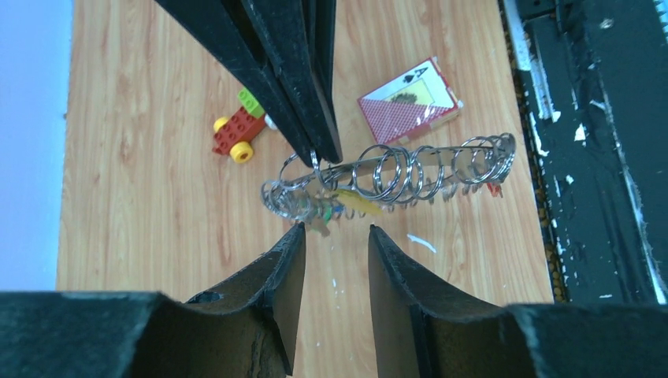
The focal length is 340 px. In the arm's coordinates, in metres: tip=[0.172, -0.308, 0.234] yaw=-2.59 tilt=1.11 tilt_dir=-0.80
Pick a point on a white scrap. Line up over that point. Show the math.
White scrap: pixel (413, 238)
Where the gripper would land: (424, 243)
Error right in the image: about -0.010 m
Error up in the image: about 0.005 m
Image right, in the arm's axes = (cos(yaw), sin(yaw)) = (cos(-2.59), sin(-2.59)) = (-0.852, -0.524)
Image up, in the arm's axes = (-sin(yaw), cos(yaw)) = (0.524, -0.852)
Move = error right * image right + error up * image up = -0.010 * (-0.852, -0.524) + 0.005 * (0.524, -0.852) = (0.011, 0.001) m
Goal = tip + move = (0.172, -0.308) + (0.011, 0.001) = (0.183, -0.307) m
Distance to move = sqrt(0.011^2 + 0.001^2) = 0.011 m
Lined up before moving (within 0.02 m)? 0.011 < 0.02, so yes
